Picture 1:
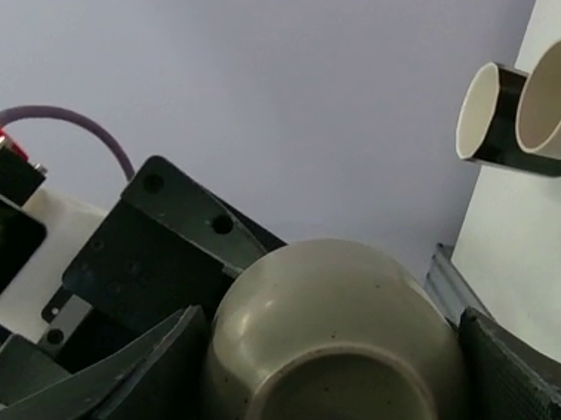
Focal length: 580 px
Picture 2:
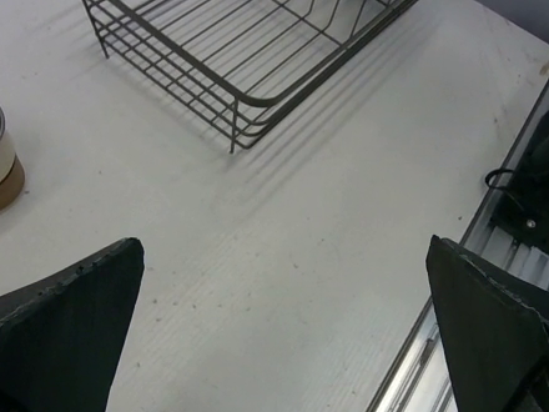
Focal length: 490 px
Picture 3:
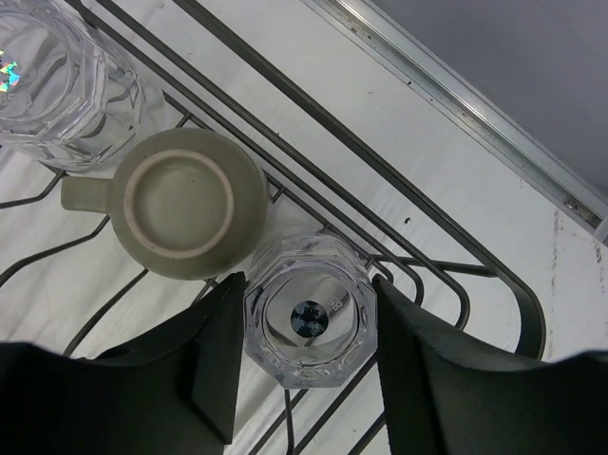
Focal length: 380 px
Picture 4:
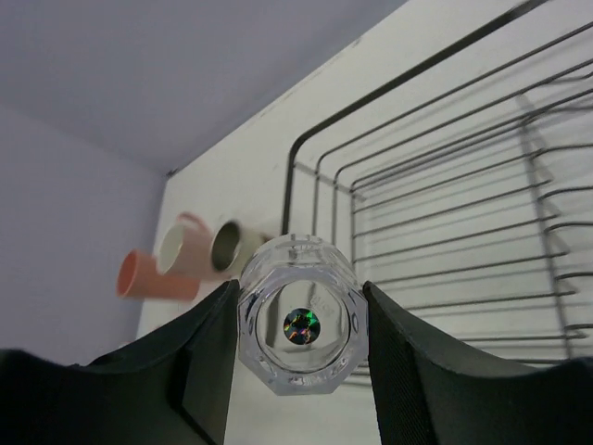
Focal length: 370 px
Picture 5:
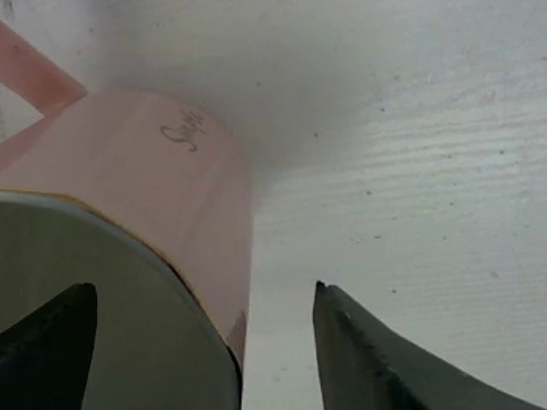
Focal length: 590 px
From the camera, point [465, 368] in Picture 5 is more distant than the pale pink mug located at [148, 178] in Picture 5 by 12 cm.
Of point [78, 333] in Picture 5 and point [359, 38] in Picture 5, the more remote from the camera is point [359, 38] in Picture 5.
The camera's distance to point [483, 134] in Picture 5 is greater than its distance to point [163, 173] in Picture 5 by 7 cm.
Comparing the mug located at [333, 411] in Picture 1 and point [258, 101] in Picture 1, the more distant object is point [258, 101] in Picture 1.
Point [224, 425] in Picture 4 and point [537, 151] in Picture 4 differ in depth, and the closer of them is point [224, 425] in Picture 4.
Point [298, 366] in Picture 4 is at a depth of 12 cm.
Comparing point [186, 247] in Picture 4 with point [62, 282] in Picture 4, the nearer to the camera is point [186, 247] in Picture 4.
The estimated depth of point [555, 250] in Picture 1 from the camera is 51 cm.
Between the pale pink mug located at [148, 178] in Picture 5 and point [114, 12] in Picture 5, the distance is 9 cm.
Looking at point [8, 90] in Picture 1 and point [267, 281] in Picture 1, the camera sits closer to point [267, 281] in Picture 1.
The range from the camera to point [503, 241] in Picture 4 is 32 cm.
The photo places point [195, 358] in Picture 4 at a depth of 8 cm.
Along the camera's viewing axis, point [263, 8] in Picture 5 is 18 cm out.
